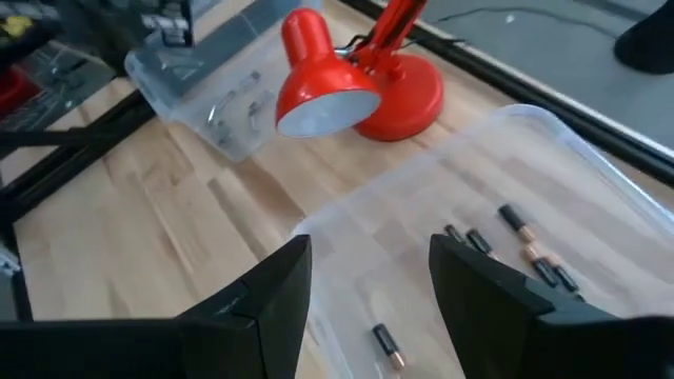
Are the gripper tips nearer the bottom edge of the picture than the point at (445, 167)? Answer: Yes.
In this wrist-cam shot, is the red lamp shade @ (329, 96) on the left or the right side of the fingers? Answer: Left.
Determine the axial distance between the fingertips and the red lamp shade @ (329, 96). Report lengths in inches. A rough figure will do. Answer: 10 in.
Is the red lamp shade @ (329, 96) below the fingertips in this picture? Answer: No.
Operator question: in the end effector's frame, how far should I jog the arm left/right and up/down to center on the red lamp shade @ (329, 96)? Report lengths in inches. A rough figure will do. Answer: 1 in to the left; 1 in up.
